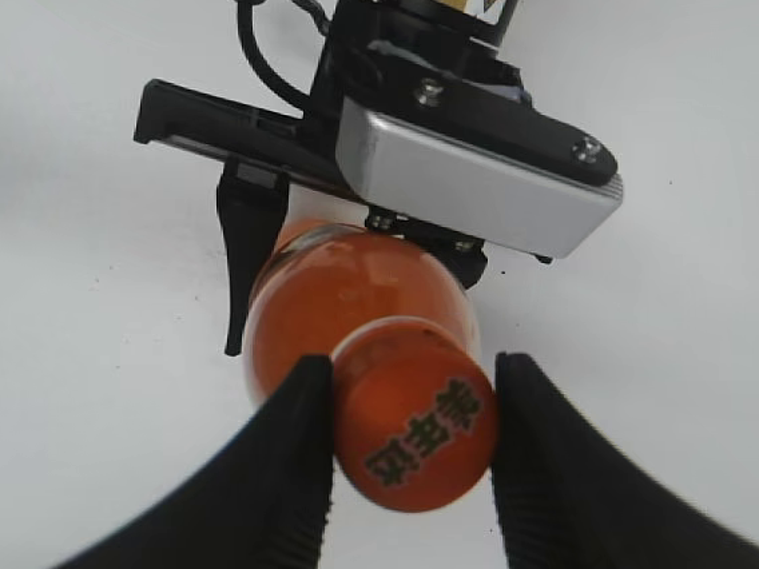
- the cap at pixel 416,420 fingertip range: 0.012 m
